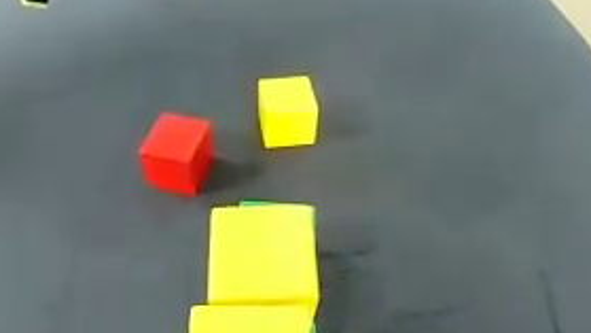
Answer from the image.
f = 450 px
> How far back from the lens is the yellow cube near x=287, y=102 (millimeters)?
Approximately 248 mm.
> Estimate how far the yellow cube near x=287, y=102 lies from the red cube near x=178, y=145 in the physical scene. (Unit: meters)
Approximately 0.065 m.
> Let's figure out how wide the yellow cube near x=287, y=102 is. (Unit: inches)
Approximately 1.3 in.
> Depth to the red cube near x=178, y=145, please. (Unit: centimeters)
Approximately 23.0 cm.
